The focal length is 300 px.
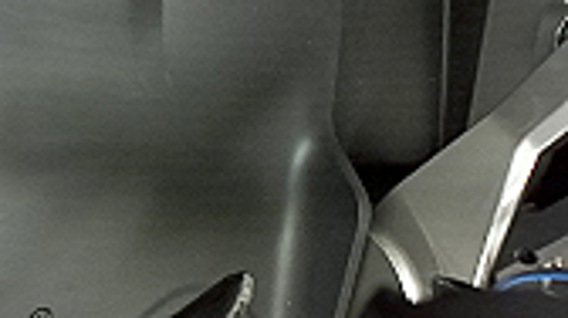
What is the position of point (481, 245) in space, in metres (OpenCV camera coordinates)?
(0.113, 0.044, 0.169)

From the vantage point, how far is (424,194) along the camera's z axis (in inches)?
7.52

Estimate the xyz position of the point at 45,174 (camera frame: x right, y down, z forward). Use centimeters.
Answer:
(-10.8, 0.3, 13.9)

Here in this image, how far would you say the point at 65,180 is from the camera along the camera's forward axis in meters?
0.144

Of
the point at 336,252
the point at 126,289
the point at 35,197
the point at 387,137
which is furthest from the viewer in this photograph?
the point at 387,137

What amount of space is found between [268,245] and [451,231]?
11.6 centimetres

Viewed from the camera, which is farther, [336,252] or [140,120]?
[336,252]

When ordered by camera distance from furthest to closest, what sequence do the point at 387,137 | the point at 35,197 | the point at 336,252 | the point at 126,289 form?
the point at 387,137 → the point at 336,252 → the point at 126,289 → the point at 35,197

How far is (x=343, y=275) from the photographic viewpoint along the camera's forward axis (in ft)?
0.687

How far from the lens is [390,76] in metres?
0.293

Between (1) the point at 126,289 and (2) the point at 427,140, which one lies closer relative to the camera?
(1) the point at 126,289

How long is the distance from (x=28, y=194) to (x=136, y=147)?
1.99 inches

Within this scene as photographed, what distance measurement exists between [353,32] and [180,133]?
0.591ft

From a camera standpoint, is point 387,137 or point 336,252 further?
point 387,137

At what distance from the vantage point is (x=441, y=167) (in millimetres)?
186

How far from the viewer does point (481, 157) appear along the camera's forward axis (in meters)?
0.172

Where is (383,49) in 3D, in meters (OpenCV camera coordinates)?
(0.097, -0.111, 0.284)

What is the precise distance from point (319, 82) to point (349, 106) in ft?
0.230

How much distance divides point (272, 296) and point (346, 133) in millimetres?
151

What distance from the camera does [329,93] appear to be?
0.215 m

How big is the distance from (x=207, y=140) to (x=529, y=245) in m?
0.183

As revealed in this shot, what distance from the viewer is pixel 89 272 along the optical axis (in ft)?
0.512

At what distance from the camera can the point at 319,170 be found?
21.1 centimetres
